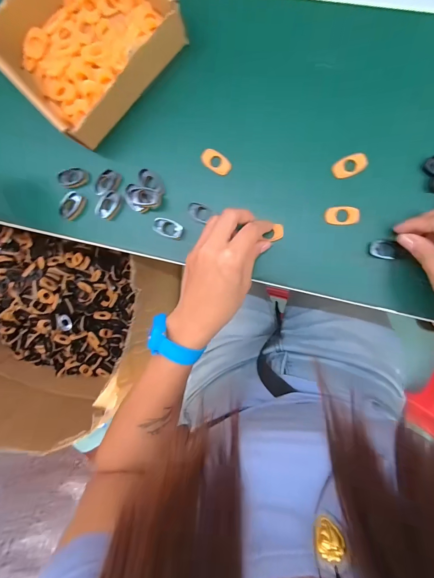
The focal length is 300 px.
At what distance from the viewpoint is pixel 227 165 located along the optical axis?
0.327m

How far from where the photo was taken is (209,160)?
0.331 meters

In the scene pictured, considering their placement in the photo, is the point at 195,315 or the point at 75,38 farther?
the point at 75,38

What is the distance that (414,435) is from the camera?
0.678 feet

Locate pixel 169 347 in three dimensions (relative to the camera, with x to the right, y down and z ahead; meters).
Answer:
(-0.046, 0.057, 0.293)

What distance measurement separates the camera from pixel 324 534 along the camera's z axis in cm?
17.8

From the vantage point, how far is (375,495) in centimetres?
18.1

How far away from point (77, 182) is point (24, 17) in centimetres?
17.4

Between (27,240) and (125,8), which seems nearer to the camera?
(125,8)

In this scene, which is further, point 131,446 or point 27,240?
point 27,240

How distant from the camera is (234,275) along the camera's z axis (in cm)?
27.2

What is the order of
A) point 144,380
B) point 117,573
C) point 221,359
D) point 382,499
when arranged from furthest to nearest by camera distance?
point 221,359
point 144,380
point 382,499
point 117,573

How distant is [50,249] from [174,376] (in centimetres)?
47.0

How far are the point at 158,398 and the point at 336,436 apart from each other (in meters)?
0.171

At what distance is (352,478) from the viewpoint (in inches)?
7.61

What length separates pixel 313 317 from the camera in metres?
0.495

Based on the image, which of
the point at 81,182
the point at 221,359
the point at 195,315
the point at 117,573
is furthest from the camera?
the point at 221,359

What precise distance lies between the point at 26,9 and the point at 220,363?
0.486m

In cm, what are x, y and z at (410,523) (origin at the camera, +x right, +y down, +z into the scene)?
(10.7, 13.0, 16.6)

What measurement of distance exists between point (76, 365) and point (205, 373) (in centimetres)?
34.7

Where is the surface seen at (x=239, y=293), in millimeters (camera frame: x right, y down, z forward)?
(21, 5, 285)

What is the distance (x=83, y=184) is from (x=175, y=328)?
204 millimetres

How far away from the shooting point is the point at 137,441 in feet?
0.997
